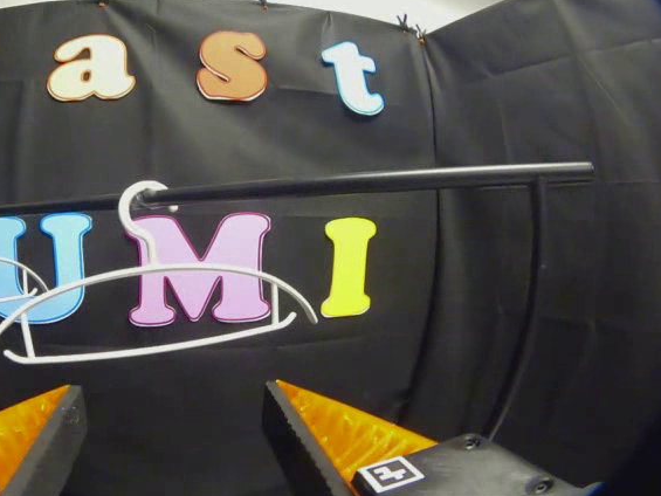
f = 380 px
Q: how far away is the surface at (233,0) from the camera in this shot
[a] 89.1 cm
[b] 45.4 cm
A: a
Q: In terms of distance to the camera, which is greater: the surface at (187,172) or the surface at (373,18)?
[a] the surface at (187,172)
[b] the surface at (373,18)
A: b
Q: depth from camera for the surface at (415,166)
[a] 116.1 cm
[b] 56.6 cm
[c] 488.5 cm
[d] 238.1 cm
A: a
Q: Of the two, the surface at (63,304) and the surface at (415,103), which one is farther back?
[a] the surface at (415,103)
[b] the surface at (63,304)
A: a
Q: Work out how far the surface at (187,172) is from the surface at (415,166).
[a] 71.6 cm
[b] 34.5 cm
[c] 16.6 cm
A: a
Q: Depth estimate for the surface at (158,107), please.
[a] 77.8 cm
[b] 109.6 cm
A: a
